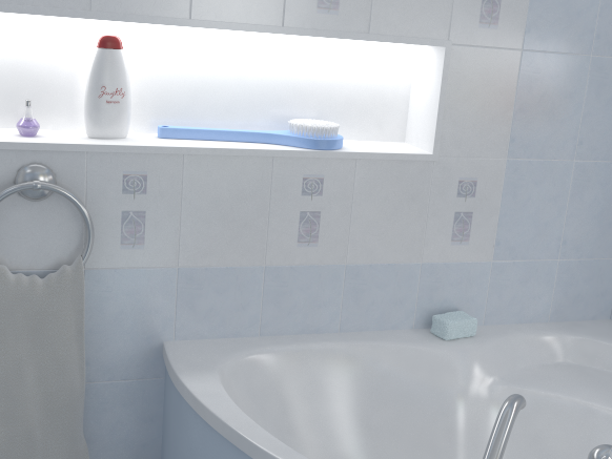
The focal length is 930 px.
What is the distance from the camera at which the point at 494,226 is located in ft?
9.60

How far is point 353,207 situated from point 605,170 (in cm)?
89

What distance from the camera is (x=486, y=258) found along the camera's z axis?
2.95 m

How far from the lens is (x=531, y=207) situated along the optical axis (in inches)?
116

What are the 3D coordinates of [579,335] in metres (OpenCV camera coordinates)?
(0.90, 0.35, 3.01)

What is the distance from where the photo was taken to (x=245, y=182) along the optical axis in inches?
103

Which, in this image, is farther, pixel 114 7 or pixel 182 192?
pixel 182 192

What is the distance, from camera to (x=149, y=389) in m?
2.69

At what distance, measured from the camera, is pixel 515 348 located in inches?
115

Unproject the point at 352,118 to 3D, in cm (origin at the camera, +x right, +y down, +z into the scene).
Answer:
(15, -34, 288)

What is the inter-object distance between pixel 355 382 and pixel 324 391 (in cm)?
10

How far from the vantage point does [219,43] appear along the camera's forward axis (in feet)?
8.80

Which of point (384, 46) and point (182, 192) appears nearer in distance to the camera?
point (182, 192)

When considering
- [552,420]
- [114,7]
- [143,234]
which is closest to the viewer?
[114,7]

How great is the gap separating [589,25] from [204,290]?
4.67 feet

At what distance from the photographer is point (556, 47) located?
283cm

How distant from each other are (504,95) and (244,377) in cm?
115

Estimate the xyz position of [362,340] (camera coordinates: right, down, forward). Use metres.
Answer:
(0.17, 0.34, 2.79)

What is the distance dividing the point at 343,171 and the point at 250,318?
0.51 m

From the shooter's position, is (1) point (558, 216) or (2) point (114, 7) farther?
(1) point (558, 216)

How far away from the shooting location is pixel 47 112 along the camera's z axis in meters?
2.58

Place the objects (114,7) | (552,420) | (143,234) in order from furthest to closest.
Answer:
(552,420) > (143,234) > (114,7)

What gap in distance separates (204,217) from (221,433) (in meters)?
0.65
